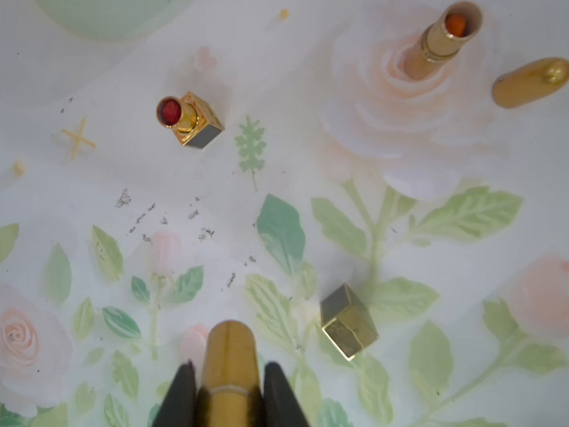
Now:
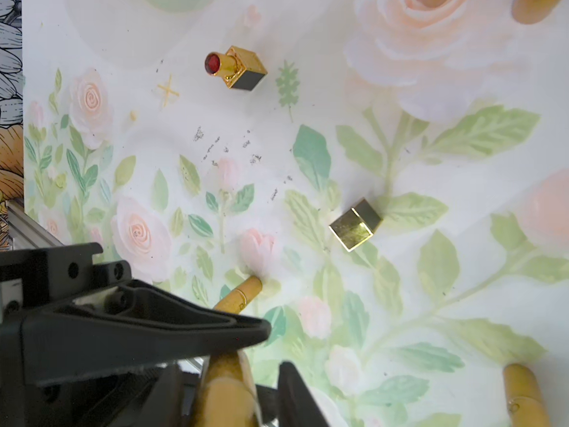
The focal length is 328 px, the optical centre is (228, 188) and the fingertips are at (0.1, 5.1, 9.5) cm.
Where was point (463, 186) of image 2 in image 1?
[453, 270]
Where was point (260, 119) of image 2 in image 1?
[214, 184]
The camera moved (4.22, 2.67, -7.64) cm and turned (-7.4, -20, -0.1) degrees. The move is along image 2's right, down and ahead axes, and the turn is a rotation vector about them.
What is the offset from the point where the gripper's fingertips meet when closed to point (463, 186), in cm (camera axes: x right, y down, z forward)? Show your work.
Match in image 1: (453, 270)
Lens distortion: small
Without the rotation = (453, 270) rotated by (7.4, 20, 0.1) degrees = (674, 250)
Shift in x = 674 - 463 = 211 px
Pixels from centre = 674 - 228 = 446 px
Depth = (focal length · move right - pixels from centre · move ahead) / shift = (328 · 4.22 - 446 · (-7.64)) / 211 = (1384.16 - (-3407.44)) / 211 = 4791.6 / 211 = 22.7 cm
Right of the camera = (x - centre x) · depth / focal length = (463 - 228) · 22.7 / 328 = 16.3 cm
Down from the camera = (y - centre y) · depth / focal length = (186 - 188) · 22.7 / 328 = -0.1 cm
Offset = (right, down, depth) - fingertips = (16.3, -0.1, 22.7) - (0.1, 5.1, 9.5) = (16.2, -5.2, 13.2) cm
Between the fingers? no
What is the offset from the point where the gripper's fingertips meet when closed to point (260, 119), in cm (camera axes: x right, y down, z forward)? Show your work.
Match in image 1: (214, 184)
Lens distortion: small
Without the rotation = (214, 184) rotated by (7.4, 20, 0.1) degrees = (332, 140)
Shift in x = 332 - 260 = 72 px
Pixels from centre = 332 - 228 = 104 px
Depth = (focal length · move right - pixels from centre · move ahead) / shift = (328 · 4.22 - 104 · (-7.64)) / 72 = (1384.16 - (-794.56)) / 72 = 2178.72 / 72 = 30.3 cm
Right of the camera ≈ 3.0 cm
Down from the camera ≈ -5.9 cm
Offset = (right, down, depth) - fingertips = (3.0, -5.9, 30.3) - (0.1, 5.1, 9.5) = (2.9, -11.0, 20.8) cm
Between the fingers? no
